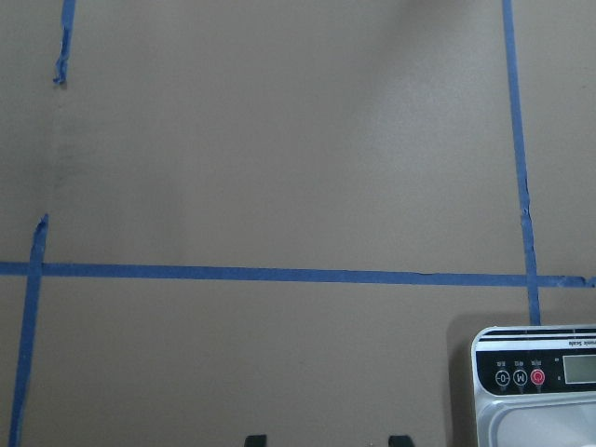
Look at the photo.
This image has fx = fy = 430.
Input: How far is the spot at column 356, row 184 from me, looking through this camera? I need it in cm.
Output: The camera is 36.9 cm from the spot at column 356, row 184.
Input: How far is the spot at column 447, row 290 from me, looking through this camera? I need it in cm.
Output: The camera is 36.3 cm from the spot at column 447, row 290.
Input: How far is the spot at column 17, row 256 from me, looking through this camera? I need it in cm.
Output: The camera is 32.7 cm from the spot at column 17, row 256.
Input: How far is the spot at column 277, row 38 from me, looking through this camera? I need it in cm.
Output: The camera is 38.4 cm from the spot at column 277, row 38.
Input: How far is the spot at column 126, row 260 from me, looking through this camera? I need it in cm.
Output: The camera is 33.6 cm from the spot at column 126, row 260.
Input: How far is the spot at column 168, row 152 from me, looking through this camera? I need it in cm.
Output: The camera is 35.5 cm from the spot at column 168, row 152.
